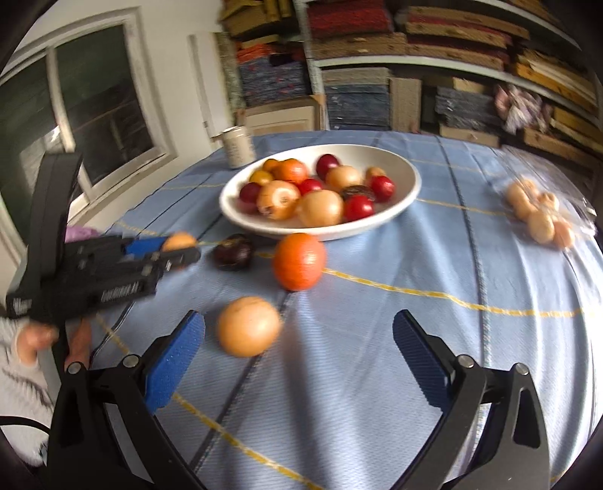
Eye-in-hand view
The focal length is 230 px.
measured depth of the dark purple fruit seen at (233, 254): 0.22 m
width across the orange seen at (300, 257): 0.04 m
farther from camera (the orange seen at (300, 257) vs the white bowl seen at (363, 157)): the white bowl
